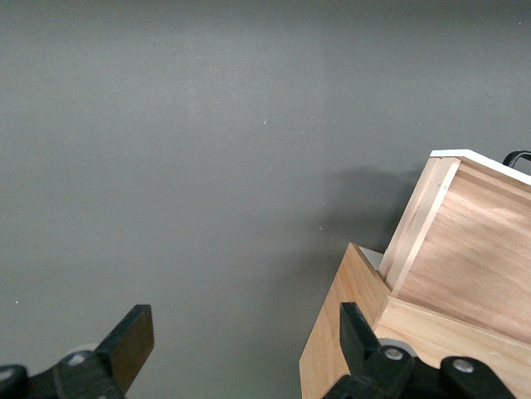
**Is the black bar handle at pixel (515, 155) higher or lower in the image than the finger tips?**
higher

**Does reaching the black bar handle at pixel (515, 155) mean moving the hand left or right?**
right

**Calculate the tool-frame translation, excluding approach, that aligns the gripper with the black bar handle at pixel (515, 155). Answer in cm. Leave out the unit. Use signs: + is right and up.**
(31.3, 10.0)

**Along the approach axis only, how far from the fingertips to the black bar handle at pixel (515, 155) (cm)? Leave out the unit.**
23.6

